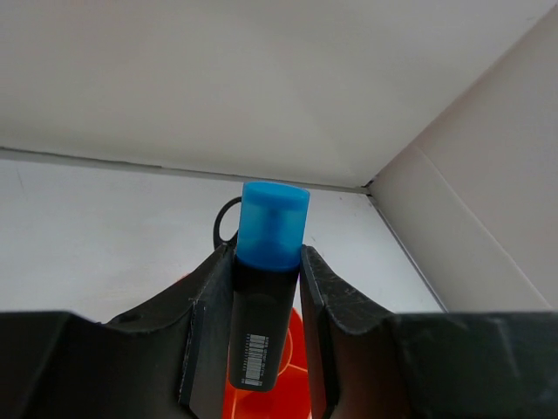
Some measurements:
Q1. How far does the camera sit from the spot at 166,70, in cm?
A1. 37.8 centimetres

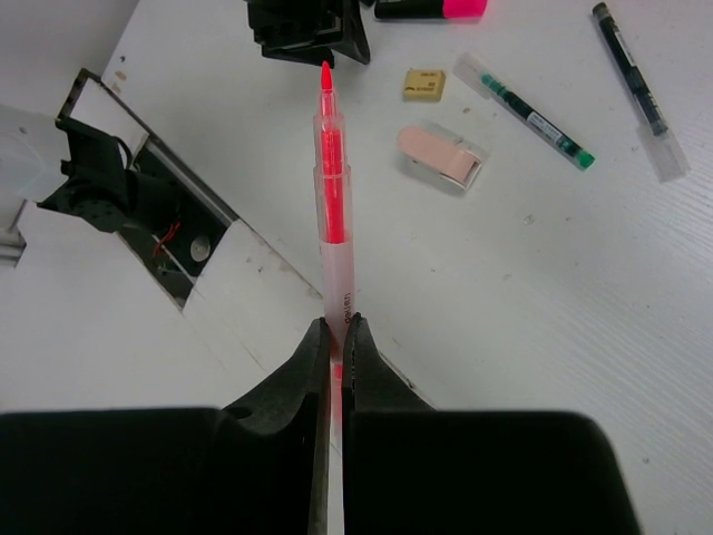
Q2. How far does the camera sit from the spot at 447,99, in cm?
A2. 37.5 centimetres

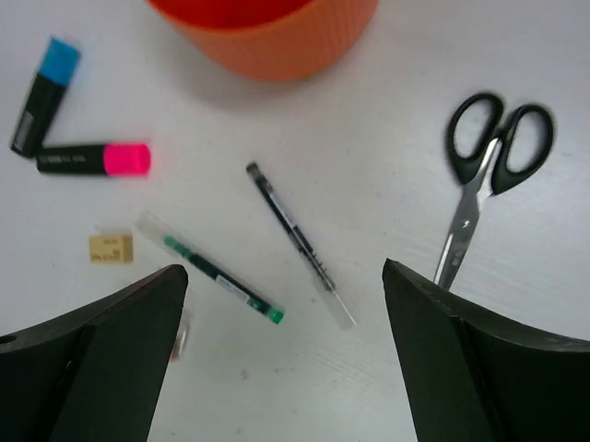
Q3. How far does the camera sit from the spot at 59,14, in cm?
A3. 31.3 centimetres

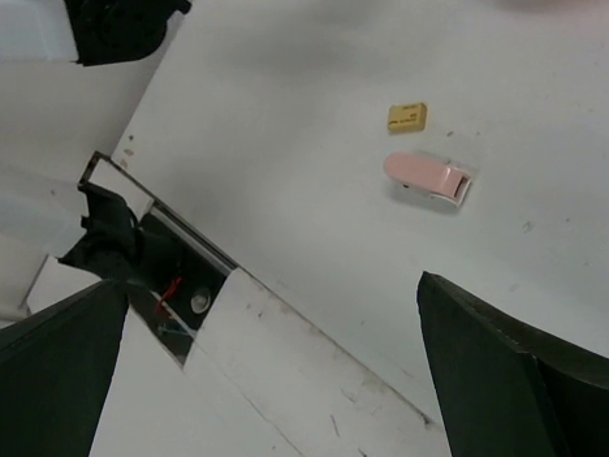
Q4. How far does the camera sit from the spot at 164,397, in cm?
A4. 57.4 centimetres

